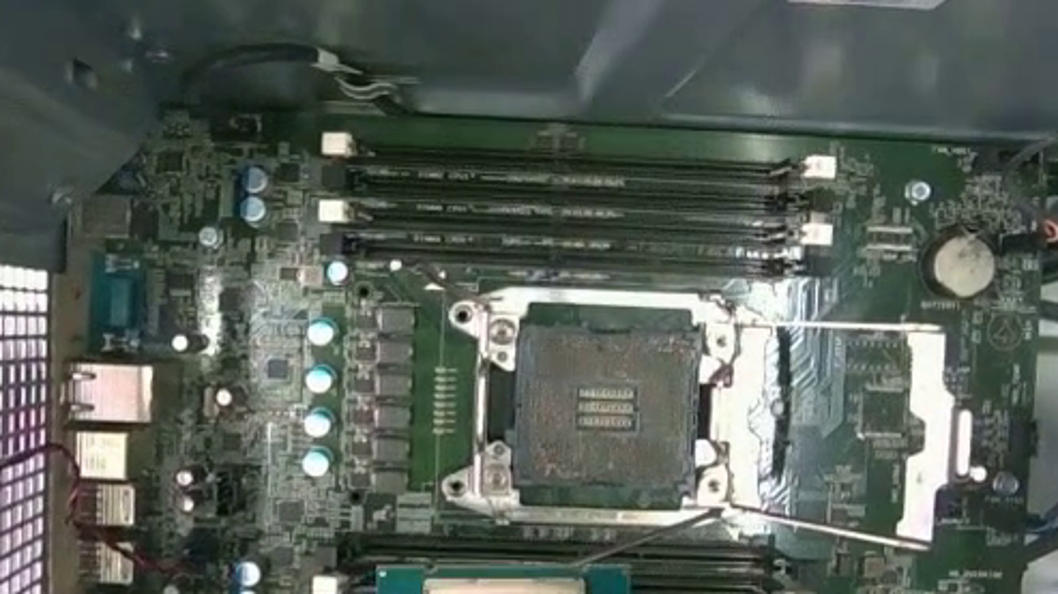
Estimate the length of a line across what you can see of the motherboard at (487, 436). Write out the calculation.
Real size ~ 30.2 cm
Edge pixels: (77, 433), (1032, 440)
Size in the image = sqrt((1032 - 77)**2 + (440 - 433)**2) = 955 px
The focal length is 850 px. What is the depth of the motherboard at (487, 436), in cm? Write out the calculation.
Distance from the camera = focal length * real size / size in the image = 850 * 30.2 / 955 = 26.9 cm
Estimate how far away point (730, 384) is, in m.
0.272
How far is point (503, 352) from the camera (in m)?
0.274
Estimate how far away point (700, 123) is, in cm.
27.3
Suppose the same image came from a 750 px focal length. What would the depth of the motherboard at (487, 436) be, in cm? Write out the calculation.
Distance from the camera = focal length * real size / size in the image = 750 * 30.2 / 955 = 23.7 cm
